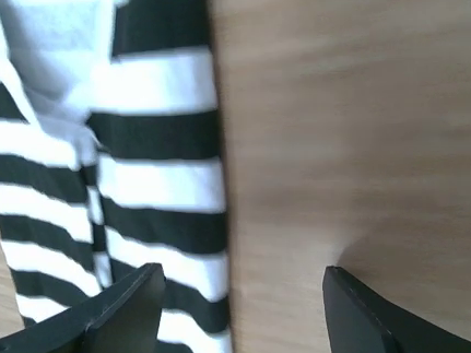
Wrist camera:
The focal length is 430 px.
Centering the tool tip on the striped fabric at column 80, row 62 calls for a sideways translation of 7 cm to the left.
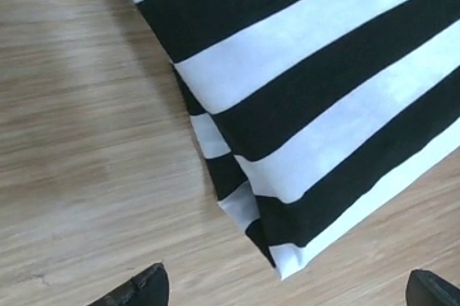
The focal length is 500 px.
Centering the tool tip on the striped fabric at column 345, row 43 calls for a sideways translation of 2 cm to the right.
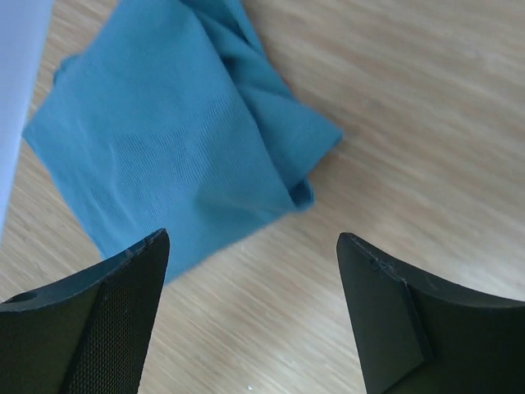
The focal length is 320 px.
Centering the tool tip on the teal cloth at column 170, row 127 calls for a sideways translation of 5 cm to the left.
